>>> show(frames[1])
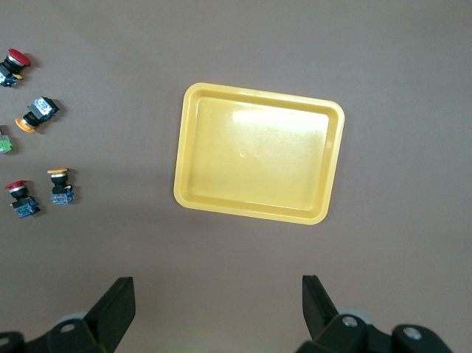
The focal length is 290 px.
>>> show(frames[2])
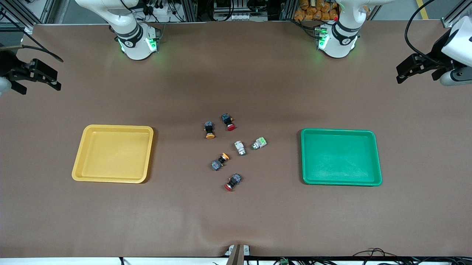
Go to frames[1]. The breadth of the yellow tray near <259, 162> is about 33.3 cm.
